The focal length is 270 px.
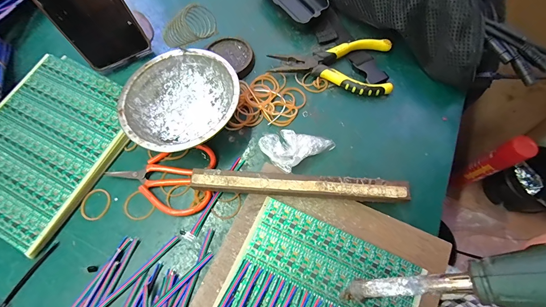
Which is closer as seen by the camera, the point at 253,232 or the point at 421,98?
the point at 253,232

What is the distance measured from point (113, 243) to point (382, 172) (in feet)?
0.96

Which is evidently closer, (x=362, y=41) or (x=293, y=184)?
(x=293, y=184)

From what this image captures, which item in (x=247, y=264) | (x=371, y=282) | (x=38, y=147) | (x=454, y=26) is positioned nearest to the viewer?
(x=371, y=282)

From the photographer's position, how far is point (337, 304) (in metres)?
0.24

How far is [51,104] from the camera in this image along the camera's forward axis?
33.7 cm

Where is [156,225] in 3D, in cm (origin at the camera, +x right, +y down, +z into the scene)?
(-12.1, 7.5, 28.9)

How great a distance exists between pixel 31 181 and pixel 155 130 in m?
0.14

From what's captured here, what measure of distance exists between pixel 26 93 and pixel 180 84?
0.624 feet

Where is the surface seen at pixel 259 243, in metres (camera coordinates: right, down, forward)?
(-0.013, 0.087, 0.266)

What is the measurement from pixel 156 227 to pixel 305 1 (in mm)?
350

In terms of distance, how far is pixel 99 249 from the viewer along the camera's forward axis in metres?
0.28

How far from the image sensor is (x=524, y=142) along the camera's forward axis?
694 millimetres

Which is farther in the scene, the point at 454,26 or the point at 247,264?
the point at 454,26

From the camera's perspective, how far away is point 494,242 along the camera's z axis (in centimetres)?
88.7

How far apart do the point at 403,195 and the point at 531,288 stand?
0.12 meters

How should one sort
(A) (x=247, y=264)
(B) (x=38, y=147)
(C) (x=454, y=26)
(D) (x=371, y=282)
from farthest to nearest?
(B) (x=38, y=147) > (C) (x=454, y=26) > (A) (x=247, y=264) > (D) (x=371, y=282)

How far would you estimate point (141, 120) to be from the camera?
12.21 inches

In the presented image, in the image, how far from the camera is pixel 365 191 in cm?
26.6

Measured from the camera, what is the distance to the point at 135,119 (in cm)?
30.2

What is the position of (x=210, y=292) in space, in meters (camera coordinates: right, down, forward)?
(-0.057, 0.128, 0.254)

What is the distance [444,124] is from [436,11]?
12.7cm

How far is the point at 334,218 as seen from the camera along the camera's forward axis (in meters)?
0.27
